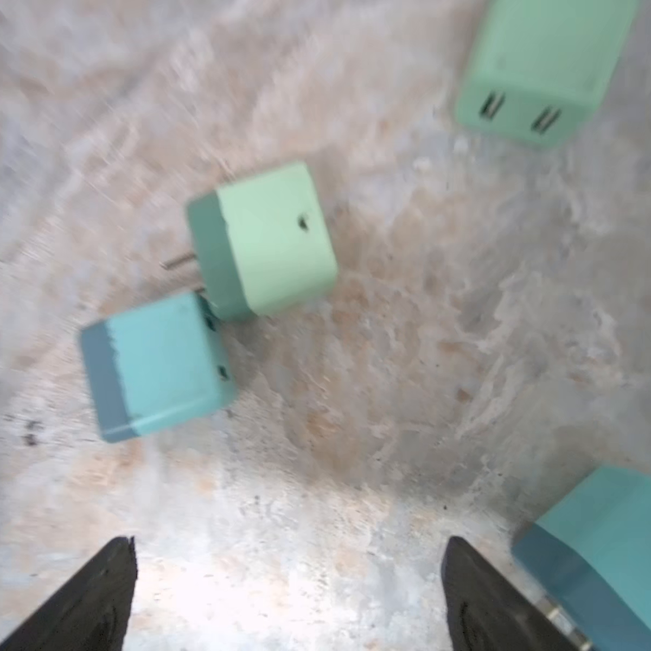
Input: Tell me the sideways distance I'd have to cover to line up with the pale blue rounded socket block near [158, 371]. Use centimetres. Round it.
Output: Best guess: 4 centimetres to the left.
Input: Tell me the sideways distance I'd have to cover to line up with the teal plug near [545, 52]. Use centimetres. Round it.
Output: Best guess: 8 centimetres to the right.
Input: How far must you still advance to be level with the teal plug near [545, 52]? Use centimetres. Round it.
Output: Approx. 8 centimetres.
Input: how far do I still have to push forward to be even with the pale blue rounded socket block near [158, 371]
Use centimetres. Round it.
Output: About 5 centimetres along the axis.
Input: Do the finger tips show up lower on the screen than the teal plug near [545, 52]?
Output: Yes.
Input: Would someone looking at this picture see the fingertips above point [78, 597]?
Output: Yes.
